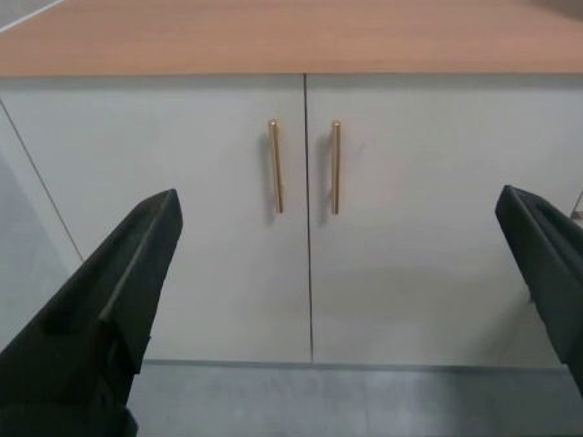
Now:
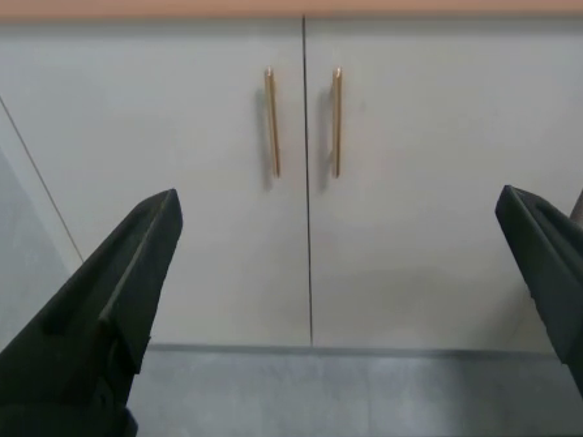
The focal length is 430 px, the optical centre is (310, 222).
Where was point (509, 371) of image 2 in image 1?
[501, 385]
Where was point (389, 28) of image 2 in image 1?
[384, 83]
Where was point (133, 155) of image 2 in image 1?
[145, 192]
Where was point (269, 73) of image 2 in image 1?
[273, 124]
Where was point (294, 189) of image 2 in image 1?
[295, 222]
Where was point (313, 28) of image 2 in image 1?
[314, 84]
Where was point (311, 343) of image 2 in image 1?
[311, 358]
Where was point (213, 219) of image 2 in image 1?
[219, 248]
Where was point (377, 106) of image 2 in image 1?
[373, 150]
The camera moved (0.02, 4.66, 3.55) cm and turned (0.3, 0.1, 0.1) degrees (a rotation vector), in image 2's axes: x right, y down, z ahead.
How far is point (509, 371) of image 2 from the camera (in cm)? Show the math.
In image 1: (501, 385)
Lens distortion: small
With the camera's turn undone = (501, 385) rotated by (-0.3, -0.1, -0.1) degrees = (501, 387)
Disparity in y = 387 - 371 = 16 px
Pixels from centre = 387 - 222 = 165 px
Depth = (focal length × move down - pixels from centre × move ahead) / disparity = (430 × 4.66 - 165 × 3.55) / 16 = (2003.8 - 585.75) / 16 = 1418.05 / 16 = 88.6 cm
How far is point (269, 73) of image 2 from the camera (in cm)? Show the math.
In image 1: (273, 124)
Lens distortion: small
With the camera's turn undone = (273, 124) rotated by (-0.3, -0.1, -0.1) degrees = (272, 126)
Disparity in y = 126 - 73 = 53 px
Pixels from centre = 126 - 222 = -96 px
Depth = (focal length × move down - pixels from centre × move ahead) / disparity = (430 × 4.66 - (-96) × 3.55) / 53 = (2003.8 - (-340.8)) / 53 = 2344.6 / 53 = 44.2 cm
